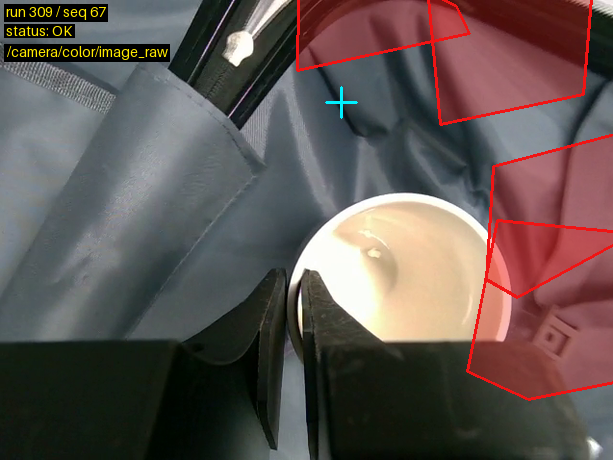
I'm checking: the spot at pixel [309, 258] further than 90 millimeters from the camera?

yes

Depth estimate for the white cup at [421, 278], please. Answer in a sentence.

Looking through the camera, the white cup at [421, 278] is about 176 millimeters away.

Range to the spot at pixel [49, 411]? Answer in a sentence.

Along the camera's viewing axis, the spot at pixel [49, 411] is 30 millimeters out.

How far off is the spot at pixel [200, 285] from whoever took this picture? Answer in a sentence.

The camera is separated from the spot at pixel [200, 285] by 231 millimeters.

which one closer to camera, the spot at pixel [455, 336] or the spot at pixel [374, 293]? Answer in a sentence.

Measured from the camera, the closer of the spot at pixel [455, 336] and the spot at pixel [374, 293] is the spot at pixel [455, 336].

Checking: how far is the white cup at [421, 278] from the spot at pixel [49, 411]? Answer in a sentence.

The straight-line distance between the white cup at [421, 278] and the spot at pixel [49, 411] is 165 millimeters.

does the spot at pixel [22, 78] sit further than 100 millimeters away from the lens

yes

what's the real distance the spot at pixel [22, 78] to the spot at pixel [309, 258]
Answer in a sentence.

The spot at pixel [22, 78] and the spot at pixel [309, 258] are 160 millimeters apart.

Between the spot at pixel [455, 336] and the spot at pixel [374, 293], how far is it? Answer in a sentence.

The spot at pixel [374, 293] and the spot at pixel [455, 336] are 46 millimeters apart.

